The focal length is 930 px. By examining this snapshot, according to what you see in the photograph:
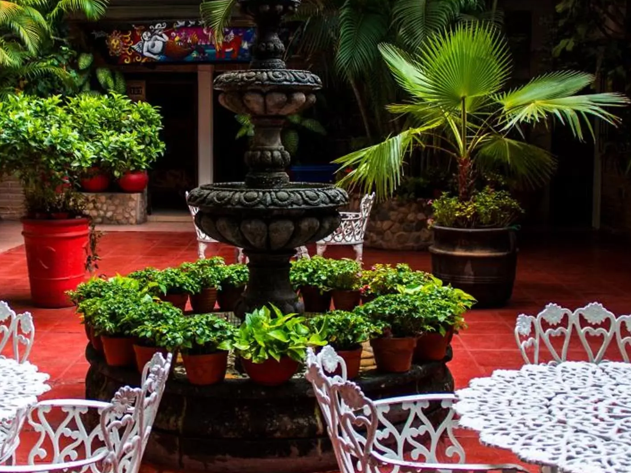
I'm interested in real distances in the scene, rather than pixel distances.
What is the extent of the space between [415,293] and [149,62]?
8883mm

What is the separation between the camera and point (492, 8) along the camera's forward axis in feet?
32.9

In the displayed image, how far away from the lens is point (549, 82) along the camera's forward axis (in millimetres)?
6771

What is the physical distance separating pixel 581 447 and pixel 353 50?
7272 millimetres

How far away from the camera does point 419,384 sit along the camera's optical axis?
4225mm

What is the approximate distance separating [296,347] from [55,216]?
3838mm

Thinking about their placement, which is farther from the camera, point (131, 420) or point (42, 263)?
point (42, 263)

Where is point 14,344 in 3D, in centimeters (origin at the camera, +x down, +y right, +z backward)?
(40, -111, -337)

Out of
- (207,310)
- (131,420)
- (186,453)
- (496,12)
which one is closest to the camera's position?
(131,420)

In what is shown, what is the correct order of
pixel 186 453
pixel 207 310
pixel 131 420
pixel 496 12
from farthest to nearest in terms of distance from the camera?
pixel 496 12 → pixel 207 310 → pixel 186 453 → pixel 131 420

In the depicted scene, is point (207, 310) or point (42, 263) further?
point (42, 263)

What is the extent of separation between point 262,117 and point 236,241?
0.60 m

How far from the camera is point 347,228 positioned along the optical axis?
7.78 m

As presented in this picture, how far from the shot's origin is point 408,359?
4.19 meters

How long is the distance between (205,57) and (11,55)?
9.02 feet

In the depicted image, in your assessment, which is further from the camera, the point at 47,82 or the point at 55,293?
the point at 47,82

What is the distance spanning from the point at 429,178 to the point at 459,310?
20.1 feet

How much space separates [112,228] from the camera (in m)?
12.0

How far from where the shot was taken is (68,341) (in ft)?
19.8

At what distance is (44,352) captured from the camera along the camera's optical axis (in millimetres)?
5734

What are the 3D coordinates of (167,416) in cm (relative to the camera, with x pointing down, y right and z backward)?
(76, -63, -394)

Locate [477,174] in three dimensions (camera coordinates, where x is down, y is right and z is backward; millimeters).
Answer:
(-581, 1484, -8684)

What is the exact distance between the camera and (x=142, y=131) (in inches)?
287
